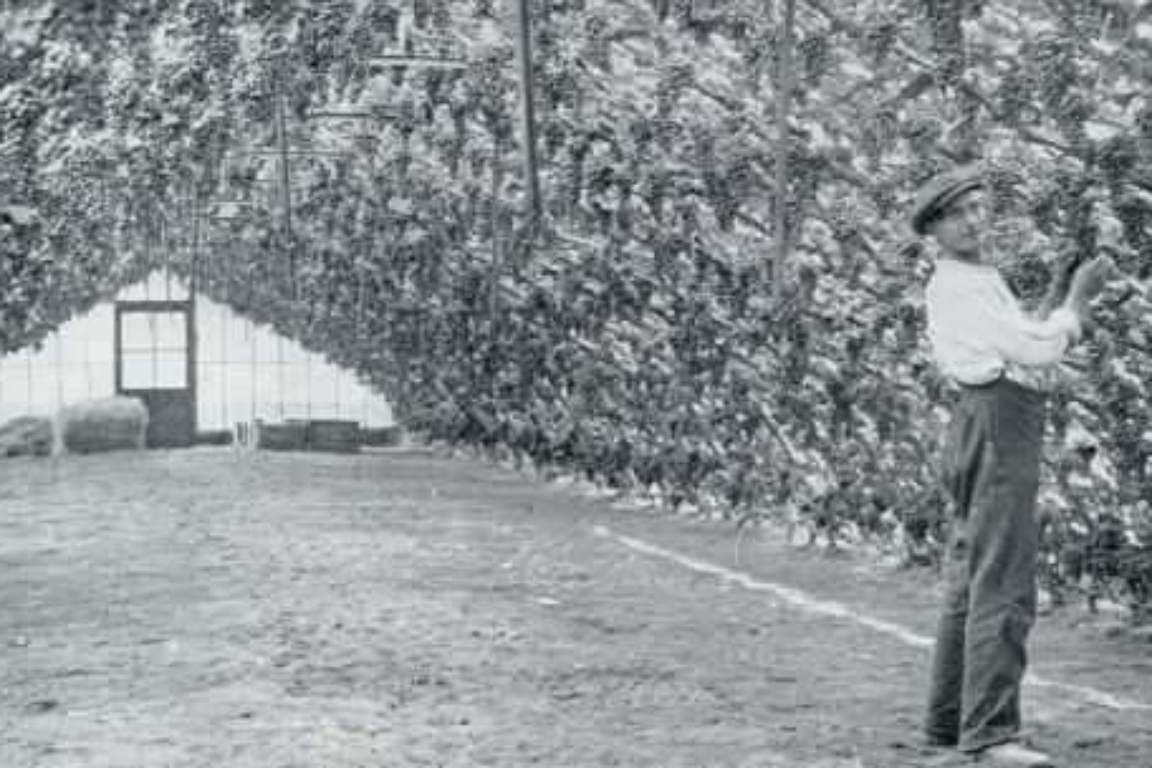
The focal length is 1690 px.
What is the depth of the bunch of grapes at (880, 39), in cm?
772.1
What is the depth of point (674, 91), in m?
10.344
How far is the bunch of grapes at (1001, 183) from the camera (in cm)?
791.4
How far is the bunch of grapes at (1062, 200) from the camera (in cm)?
735.2
